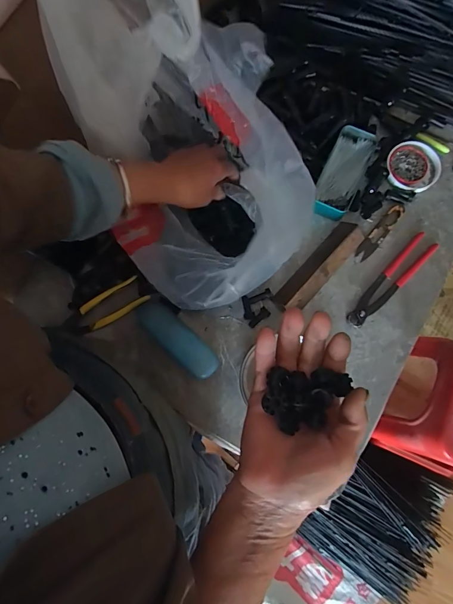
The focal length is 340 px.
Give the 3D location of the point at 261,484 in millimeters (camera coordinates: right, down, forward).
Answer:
(26, 136, 255)

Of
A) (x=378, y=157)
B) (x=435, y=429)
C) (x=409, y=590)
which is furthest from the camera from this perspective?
(x=409, y=590)

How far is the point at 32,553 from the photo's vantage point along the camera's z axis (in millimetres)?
149

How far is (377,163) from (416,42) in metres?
0.262

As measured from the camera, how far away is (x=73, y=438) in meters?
0.221

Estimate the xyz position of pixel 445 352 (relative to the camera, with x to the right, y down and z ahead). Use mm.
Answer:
(618, 142, 967)

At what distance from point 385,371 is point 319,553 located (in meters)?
1.060

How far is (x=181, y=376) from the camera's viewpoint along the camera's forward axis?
0.559m

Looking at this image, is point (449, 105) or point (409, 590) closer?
point (449, 105)

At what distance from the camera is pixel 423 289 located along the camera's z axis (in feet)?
1.884

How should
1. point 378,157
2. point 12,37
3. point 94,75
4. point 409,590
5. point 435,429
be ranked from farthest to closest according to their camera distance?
point 409,590
point 435,429
point 378,157
point 12,37
point 94,75

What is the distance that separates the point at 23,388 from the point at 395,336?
1.756 ft

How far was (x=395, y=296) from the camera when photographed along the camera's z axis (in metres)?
0.578

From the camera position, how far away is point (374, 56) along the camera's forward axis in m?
0.645

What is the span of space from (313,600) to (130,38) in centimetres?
164.3

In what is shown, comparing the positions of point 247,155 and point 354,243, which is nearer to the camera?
point 247,155

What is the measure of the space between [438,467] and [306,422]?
1.232 meters

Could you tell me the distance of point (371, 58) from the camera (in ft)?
2.116

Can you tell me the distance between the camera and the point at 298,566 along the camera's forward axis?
4.061 feet

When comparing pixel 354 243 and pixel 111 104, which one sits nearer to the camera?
pixel 111 104

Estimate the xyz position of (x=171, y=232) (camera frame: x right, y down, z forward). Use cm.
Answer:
(-7.1, -9.1, 44.6)

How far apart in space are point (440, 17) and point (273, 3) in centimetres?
31.1

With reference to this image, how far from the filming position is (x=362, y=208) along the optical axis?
23.45 inches
